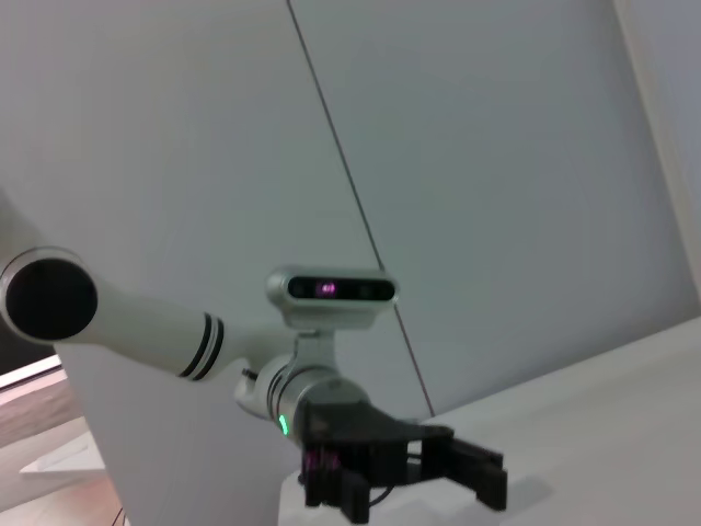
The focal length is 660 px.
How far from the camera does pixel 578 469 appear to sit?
601 millimetres

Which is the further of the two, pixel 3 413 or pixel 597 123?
pixel 3 413

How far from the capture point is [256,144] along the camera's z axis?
0.76 metres

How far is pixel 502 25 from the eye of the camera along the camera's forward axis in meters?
0.79

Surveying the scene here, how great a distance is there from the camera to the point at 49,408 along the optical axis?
155.00 inches

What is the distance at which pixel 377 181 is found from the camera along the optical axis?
31.01 inches

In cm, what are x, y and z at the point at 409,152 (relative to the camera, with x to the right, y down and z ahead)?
(6.1, -13.3, 79.0)

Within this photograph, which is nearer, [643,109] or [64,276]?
[64,276]

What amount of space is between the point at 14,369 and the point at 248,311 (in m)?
3.81

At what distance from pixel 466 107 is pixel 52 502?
8.652 ft

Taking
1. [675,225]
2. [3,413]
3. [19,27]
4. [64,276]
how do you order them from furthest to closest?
[3,413] → [675,225] → [19,27] → [64,276]

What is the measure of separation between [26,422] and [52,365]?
1.165 feet

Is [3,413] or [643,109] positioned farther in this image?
[3,413]

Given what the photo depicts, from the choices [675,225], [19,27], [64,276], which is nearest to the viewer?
[64,276]

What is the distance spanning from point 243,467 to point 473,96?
20.55 inches

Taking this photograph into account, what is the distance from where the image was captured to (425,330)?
0.82 m

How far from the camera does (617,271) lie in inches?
33.45

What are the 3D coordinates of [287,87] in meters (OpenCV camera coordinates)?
(-0.080, -0.203, 0.760)

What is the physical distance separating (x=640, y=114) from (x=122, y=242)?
64.0cm

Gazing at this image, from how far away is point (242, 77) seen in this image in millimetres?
752

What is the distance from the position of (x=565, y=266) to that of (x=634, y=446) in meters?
0.28

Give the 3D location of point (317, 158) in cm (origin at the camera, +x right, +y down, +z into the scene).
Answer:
(-4.8, -12.4, 77.5)

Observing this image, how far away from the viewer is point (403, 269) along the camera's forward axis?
2.641 ft
